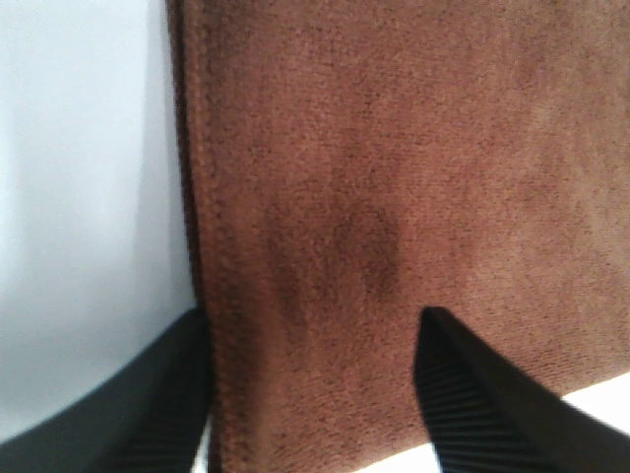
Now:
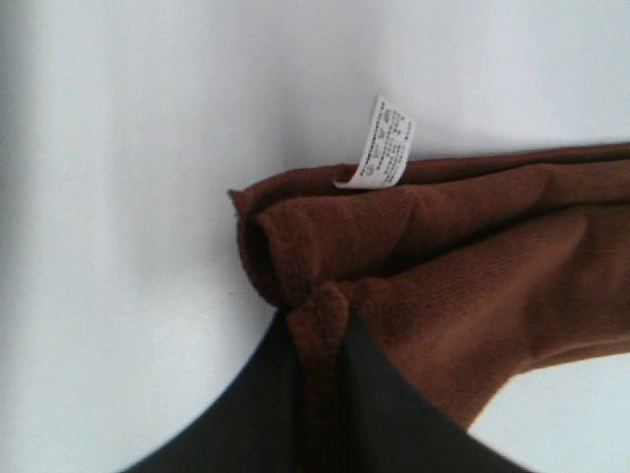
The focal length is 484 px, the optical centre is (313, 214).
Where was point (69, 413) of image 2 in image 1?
out of view
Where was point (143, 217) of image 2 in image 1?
out of view
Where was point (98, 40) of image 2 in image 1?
out of view
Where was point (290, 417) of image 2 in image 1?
on the gripper
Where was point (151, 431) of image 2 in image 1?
out of view
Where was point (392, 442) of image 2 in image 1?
on the gripper
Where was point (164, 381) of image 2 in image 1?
out of view
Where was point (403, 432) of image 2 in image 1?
on the gripper
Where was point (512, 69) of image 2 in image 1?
out of view
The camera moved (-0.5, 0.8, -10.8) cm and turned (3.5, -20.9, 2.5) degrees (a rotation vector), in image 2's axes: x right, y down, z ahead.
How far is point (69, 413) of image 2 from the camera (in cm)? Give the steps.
In image 1: out of view, so can't triangulate
Depth by eye ≈ 22.4 cm
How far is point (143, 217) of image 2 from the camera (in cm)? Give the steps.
In image 1: out of view, so can't triangulate
Depth by eye ≈ 22.1 cm
